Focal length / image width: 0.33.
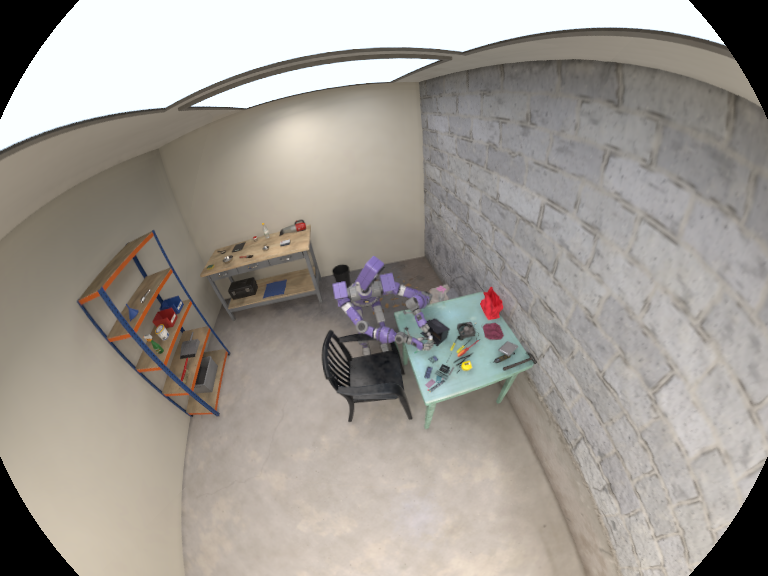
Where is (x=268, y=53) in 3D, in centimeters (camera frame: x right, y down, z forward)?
(-46.5, -94.4, 62.6)

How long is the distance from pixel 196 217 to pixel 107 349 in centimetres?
217.1

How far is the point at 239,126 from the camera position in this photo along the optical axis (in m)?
2.207

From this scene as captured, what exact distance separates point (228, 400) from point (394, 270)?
285.2 centimetres

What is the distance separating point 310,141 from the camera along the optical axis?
256.9 cm

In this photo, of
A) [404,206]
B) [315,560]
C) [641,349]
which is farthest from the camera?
[404,206]

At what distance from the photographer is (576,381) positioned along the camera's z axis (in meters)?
1.178

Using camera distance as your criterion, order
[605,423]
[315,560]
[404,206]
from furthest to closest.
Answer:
[404,206] > [315,560] > [605,423]

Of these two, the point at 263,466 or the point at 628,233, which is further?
the point at 263,466

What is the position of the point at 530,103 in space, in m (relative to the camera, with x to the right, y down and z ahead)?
(0.861, -1.085, 1.029)

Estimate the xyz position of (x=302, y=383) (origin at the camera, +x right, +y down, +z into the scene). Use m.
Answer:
(-0.848, 0.994, 2.411)

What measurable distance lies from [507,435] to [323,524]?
172.2 centimetres

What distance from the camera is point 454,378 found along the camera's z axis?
5.148 feet

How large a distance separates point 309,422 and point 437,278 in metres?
2.494

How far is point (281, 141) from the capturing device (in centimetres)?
247.7

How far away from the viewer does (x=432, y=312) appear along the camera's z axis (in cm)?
205.7

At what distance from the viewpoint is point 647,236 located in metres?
0.619

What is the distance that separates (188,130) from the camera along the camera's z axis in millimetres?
1860

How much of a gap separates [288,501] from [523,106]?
333.9 centimetres

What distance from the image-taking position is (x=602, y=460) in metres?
0.865

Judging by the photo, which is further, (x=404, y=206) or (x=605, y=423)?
(x=404, y=206)

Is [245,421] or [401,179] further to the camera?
[401,179]

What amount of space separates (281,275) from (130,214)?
2306mm
